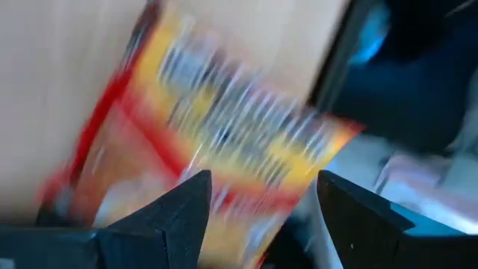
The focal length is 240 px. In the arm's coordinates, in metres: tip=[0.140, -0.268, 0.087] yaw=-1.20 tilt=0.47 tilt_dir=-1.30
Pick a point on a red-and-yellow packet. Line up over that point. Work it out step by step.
Red-and-yellow packet: at (216, 142)
Where the gripper would land: (216, 136)
Offset right in the image ≈ 0.000 m
Offset up in the image ≈ -0.004 m
Image right, in the arm's axes = (cos(yaw), sin(yaw)) = (cos(-1.20), sin(-1.20)) = (0.362, -0.932)
Image up, in the arm's axes = (-sin(yaw), cos(yaw)) = (0.932, 0.362)
Move = offset right * image right + offset up * image up = 0.000 * (0.362, -0.932) + (-0.004) * (0.932, 0.362) = (-0.004, -0.001) m
Target = tip + move = (0.140, -0.268) + (-0.004, -0.001) = (0.136, -0.269) m
Length of the move = sqrt((-0.004)^2 + (-0.001)^2) = 0.004 m
Already lined up (within 0.02 m)? 0.004 < 0.02, so yes
